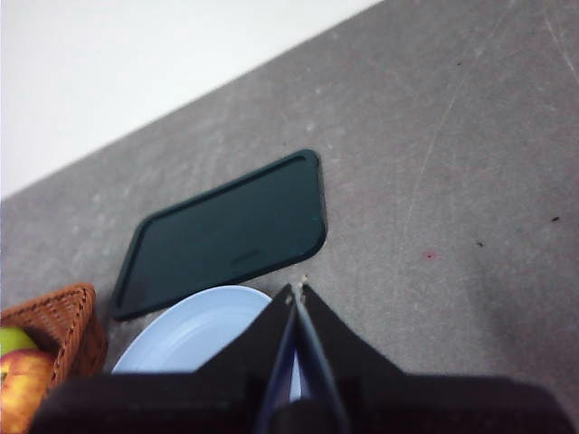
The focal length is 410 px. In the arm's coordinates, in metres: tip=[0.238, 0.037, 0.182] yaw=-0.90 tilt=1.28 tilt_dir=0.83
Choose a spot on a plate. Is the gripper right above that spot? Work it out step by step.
Plate: pixel (194, 335)
Going straight down, the gripper lands: below the picture
Offset right in the picture ≈ -0.190 m
Offset up in the picture ≈ 0.147 m
Picture right, in the arm's axes = (cos(yaw), sin(yaw)) = (cos(-0.90), sin(-0.90)) = (0.622, -0.783)
Picture up, in the arm's axes = (-sin(yaw), cos(yaw)) = (0.783, 0.622)
Move = offset right · picture right + offset up · picture up = -0.190 · (0.622, -0.783) + 0.147 · (0.783, 0.622) = (-0.003, 0.240) m
New position = tip + move = (0.238, 0.037) + (-0.003, 0.240) = (0.235, 0.277) m
Distance to move = √((-0.003)² + 0.240²) = 0.240 m
Lined up (within 0.02 m)? 0.240 ≥ 0.02, so no
